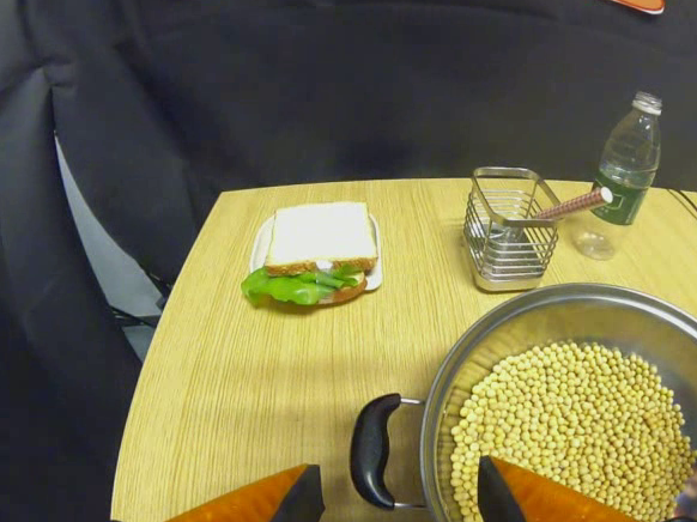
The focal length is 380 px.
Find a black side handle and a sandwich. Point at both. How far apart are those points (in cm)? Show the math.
Black side handle: pixel (369, 441), depth ~ 18.2 cm
Sandwich: pixel (321, 258), depth ~ 29.8 cm
Difference in the image plane ~ 12.5 cm
Depth difference = 29.8 - 18.2 = 11.6 cm
Total distance = sqrt(difference in the image plane**2 + depth difference**2) = sqrt(12.5**2 + 11.6**2) = 17.1 cm
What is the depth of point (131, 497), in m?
0.18
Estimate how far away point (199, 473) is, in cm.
20.8
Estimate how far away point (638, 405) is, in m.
0.24
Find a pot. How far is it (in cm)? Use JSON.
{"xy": [618, 317], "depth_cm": 26.2}
